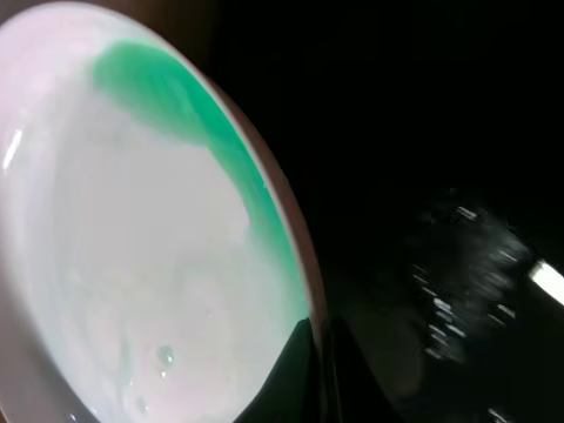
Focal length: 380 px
viewer distance to the spot at 481,393: 13 cm
more remote of the spot at 81,113 and the spot at 534,239: The spot at 81,113
camera-to-spot at 145,360 distance: 15 cm
deeper of the spot at 255,383 and the spot at 78,336: The spot at 78,336
the spot at 528,260 distance from lens: 11 cm
point-to-point distance the spot at 145,360–the spot at 481,393: 13 cm
real distance the spot at 534,239 to the spot at 78,336: 17 cm
